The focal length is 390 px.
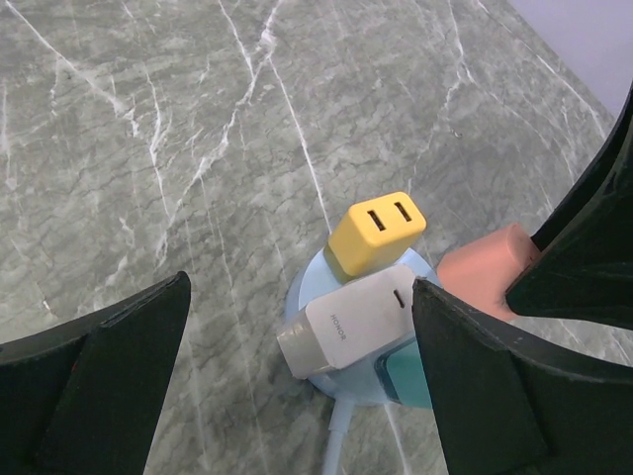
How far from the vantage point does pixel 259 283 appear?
238 millimetres

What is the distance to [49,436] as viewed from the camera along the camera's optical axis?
0.071 metres

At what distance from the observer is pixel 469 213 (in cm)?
32.2

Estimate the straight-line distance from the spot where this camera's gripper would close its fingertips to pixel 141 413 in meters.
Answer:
0.067

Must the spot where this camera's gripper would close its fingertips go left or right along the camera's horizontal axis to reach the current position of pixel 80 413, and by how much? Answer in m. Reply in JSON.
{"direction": "left", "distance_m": 0.043}

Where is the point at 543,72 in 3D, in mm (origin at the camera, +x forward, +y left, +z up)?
(459, -274, 201)

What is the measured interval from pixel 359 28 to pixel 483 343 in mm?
363

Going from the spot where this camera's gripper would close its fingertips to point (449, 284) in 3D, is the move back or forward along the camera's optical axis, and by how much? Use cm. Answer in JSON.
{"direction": "forward", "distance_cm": 5.1}

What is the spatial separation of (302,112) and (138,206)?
144 mm

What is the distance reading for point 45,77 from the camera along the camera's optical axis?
0.243m

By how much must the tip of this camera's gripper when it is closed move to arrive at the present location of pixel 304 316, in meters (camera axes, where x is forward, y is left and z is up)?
(0.004, -0.002, -0.012)

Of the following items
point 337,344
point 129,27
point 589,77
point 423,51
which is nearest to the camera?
point 337,344

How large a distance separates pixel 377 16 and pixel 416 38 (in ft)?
0.153

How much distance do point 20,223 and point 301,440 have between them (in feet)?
0.631

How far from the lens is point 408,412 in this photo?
0.780 feet

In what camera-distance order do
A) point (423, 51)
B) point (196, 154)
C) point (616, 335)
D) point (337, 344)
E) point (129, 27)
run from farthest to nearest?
point (423, 51) > point (616, 335) > point (129, 27) > point (196, 154) > point (337, 344)

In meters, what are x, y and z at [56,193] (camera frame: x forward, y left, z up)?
(0.218, 0.147, 0.027)

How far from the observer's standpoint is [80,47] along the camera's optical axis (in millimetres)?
260

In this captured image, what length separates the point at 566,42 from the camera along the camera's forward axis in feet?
1.612

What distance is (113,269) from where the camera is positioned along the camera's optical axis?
0.213 m

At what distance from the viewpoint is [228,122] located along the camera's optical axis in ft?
0.908

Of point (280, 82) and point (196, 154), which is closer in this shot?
point (196, 154)

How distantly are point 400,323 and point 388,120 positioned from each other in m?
0.222

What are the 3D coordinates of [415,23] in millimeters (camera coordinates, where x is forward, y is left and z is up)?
(408, -107, 230)

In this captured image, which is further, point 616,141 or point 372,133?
point 372,133

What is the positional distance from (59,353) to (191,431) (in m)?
0.142

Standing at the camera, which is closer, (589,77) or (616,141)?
(616,141)
